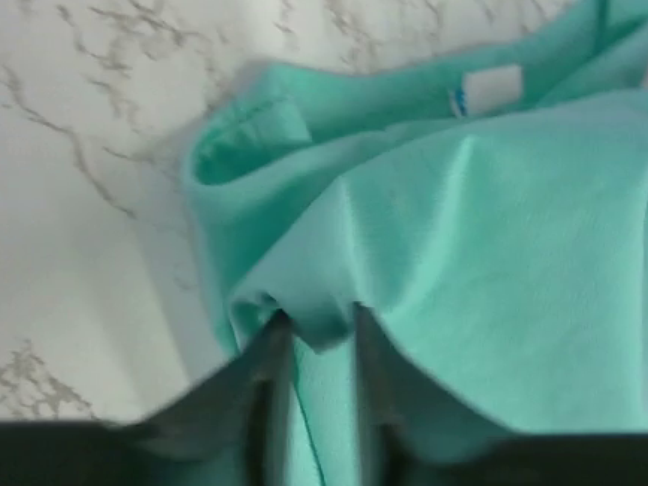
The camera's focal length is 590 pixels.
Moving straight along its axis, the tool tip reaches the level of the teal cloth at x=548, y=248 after 38 millimeters.
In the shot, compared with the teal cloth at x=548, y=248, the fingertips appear lower.
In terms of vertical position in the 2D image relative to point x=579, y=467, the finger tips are further up.
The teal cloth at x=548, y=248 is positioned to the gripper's right.
